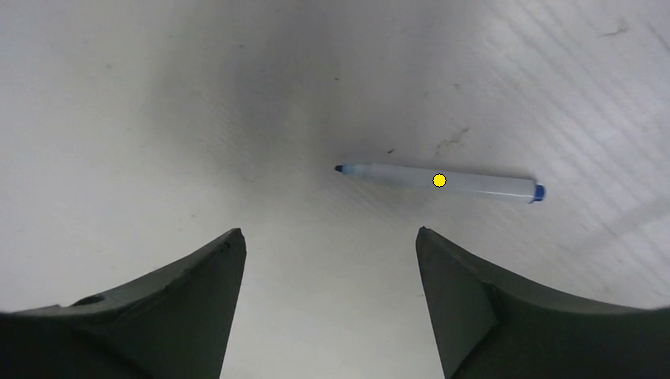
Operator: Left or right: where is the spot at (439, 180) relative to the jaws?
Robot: right
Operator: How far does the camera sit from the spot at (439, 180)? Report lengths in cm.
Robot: 15 cm
